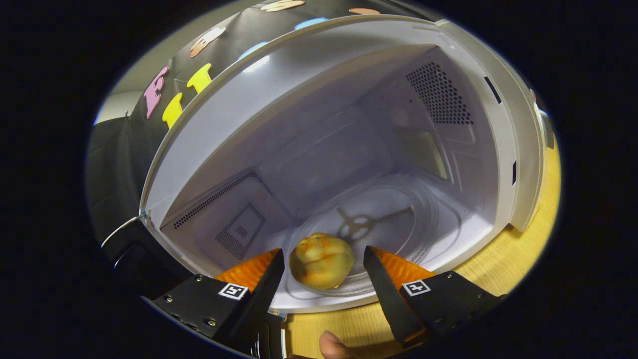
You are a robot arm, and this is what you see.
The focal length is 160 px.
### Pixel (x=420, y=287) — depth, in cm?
6.0 cm

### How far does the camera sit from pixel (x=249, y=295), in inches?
2.5 in

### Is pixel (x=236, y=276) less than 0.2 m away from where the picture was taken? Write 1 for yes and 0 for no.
1

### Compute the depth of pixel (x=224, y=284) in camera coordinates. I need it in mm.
65 mm

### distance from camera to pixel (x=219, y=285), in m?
0.062 m

